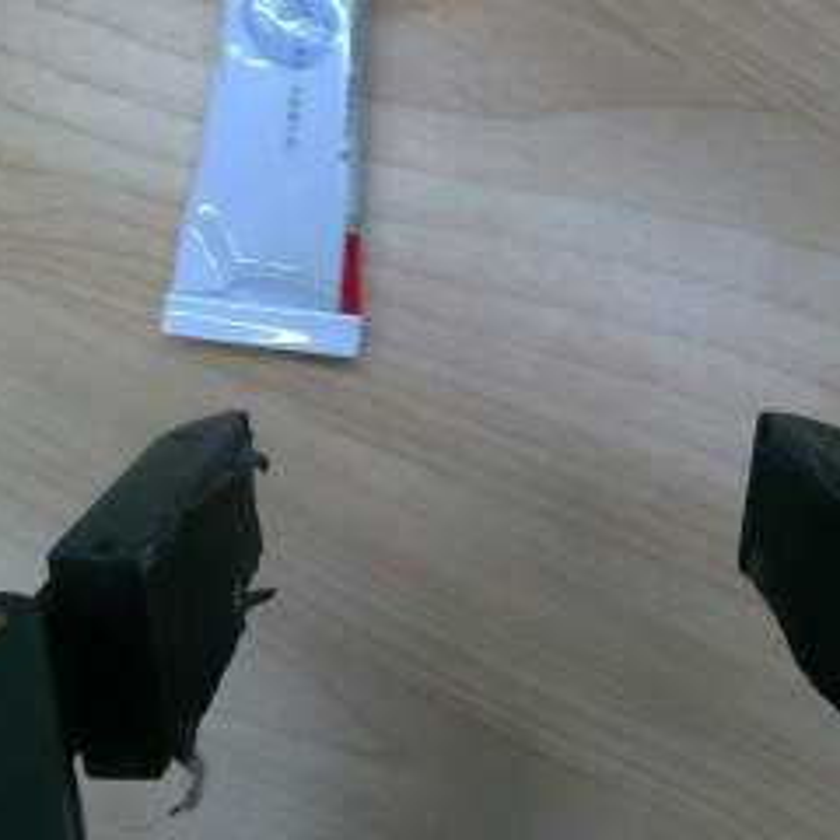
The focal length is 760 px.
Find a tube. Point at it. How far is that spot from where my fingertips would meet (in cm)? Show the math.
Where the fingertips would meet: at (499, 463), depth: about 11.2 cm
Tube: at (285, 173), depth: about 12.8 cm
Ahead = object depth - fingertip depth = 12.8 - 11.2 = 1.6 cm
Right of the fingertips: about -3.5 cm
Down from the fingertips: about -4.8 cm
Distance = sqrt(ahead^2 + right^2 + down^2) = sqrt(1.6^2 + (-3.5)^2 + (-4.8)^2) = 6.2 cm
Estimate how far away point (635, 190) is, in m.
0.138
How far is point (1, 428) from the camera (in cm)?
13.8
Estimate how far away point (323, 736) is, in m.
0.138
